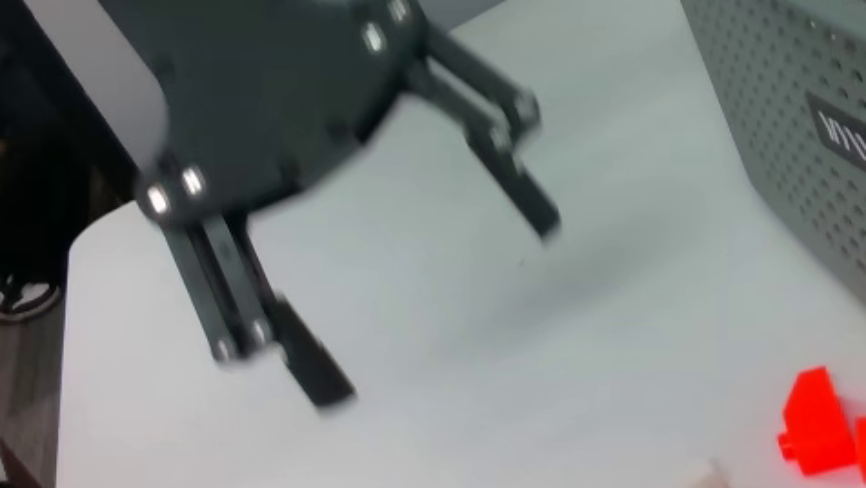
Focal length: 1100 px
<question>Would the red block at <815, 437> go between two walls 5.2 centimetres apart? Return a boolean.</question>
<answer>true</answer>
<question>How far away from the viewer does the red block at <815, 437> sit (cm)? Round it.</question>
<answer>Maybe 37 centimetres.</answer>
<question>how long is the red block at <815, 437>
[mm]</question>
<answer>Roughly 31 millimetres.</answer>
